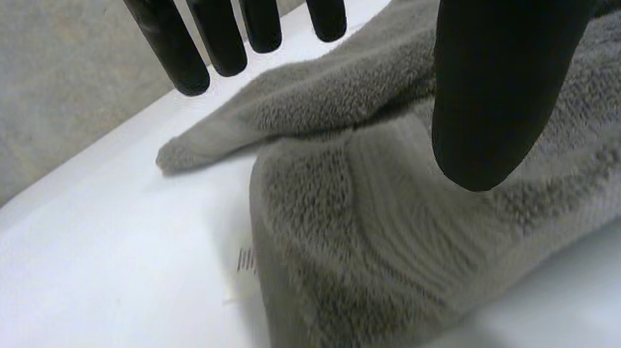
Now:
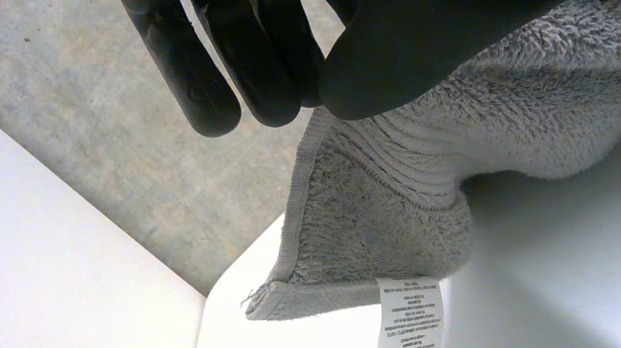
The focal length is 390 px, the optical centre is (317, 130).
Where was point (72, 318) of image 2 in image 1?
out of view
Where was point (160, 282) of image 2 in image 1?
out of view
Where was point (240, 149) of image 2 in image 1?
[57, 58]
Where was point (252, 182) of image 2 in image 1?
[68, 98]
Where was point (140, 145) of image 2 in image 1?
out of view
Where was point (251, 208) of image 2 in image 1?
[63, 126]
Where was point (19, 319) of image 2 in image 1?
out of view
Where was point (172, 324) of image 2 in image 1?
out of view
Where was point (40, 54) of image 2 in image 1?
out of view
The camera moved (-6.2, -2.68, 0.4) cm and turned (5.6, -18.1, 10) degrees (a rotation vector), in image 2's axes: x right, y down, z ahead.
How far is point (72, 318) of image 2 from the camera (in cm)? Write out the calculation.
In image 1: out of view, so can't triangulate
Depth ≈ 42.8 cm
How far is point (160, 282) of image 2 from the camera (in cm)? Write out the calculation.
In image 1: out of view, so can't triangulate
Depth ≈ 58.7 cm
